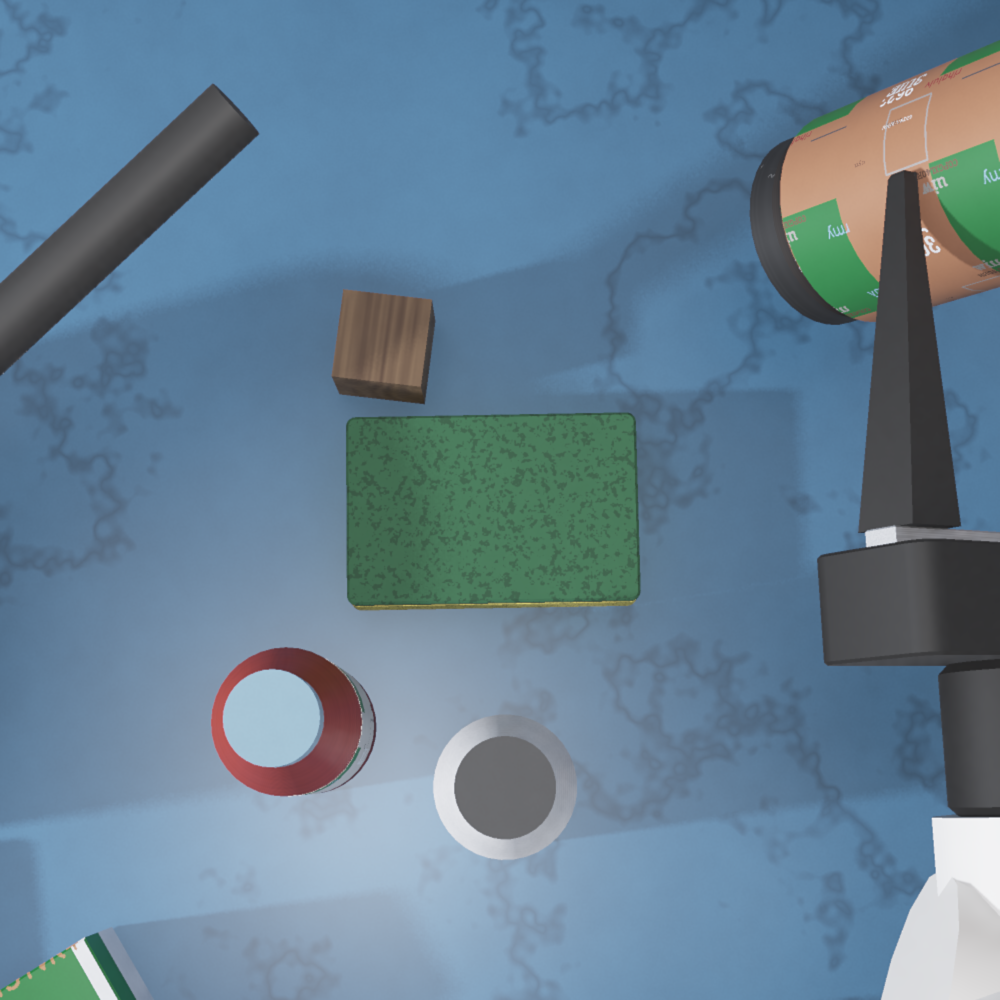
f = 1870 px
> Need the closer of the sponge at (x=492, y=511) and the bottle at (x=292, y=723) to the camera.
the bottle
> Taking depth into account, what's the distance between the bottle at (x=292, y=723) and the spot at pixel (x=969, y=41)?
approximately 383 mm
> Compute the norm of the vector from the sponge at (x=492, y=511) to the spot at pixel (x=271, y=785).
approximately 136 mm
